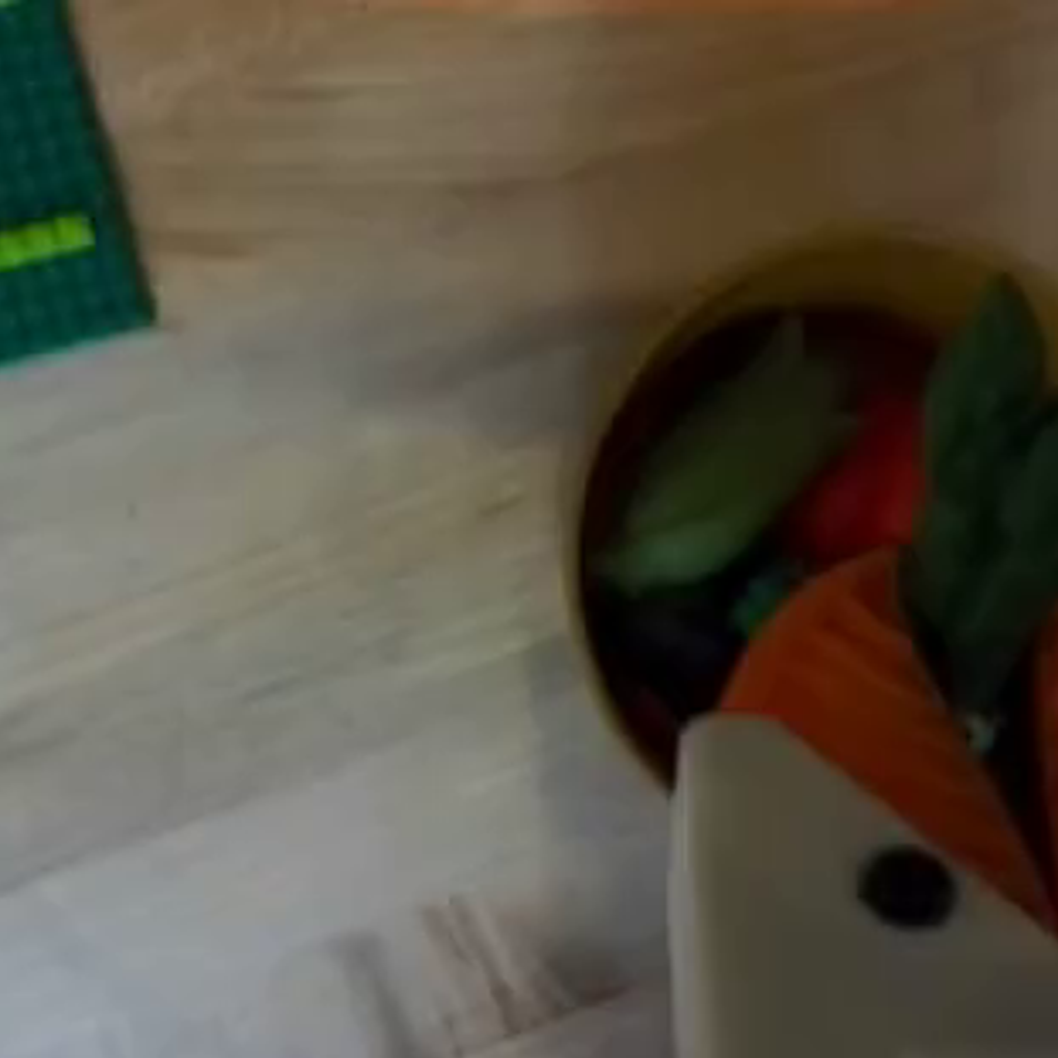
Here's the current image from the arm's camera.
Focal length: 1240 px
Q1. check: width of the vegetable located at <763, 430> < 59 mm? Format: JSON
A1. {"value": true}

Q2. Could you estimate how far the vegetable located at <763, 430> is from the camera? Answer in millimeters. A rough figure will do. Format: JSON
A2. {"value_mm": 307}

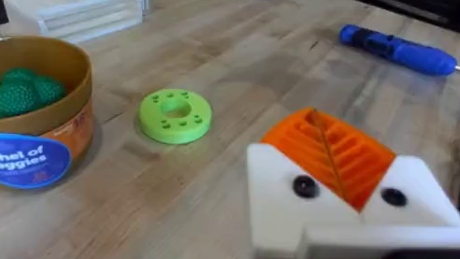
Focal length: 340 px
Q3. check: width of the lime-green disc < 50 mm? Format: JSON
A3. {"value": false}

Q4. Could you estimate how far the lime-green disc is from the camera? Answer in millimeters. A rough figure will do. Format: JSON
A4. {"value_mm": 436}

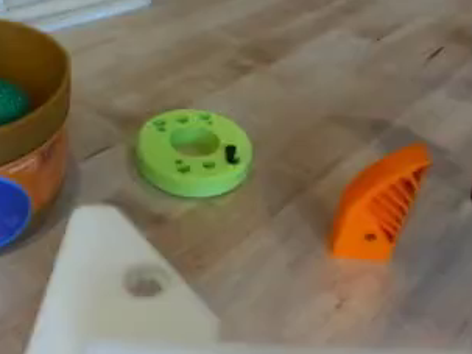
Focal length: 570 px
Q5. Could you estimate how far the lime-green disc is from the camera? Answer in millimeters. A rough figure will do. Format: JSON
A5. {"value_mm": 449}

